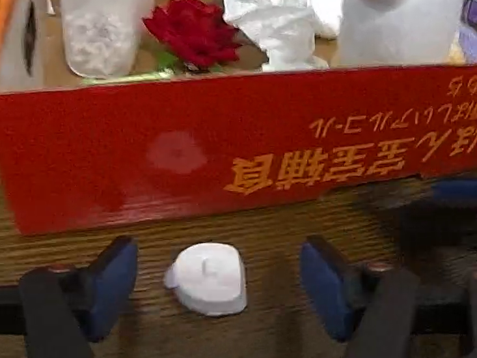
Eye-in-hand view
Would the small white cap @ column 206, row 276 go between two walls 0.6 inches apart? No
Give me the depth of the box @ column 83, row 155. Answer in inches. Digits only. 6.3
Please tell me the depth of the small white cap @ column 206, row 276 as seen from the camera. Answer in inches. Digits only. 6.4
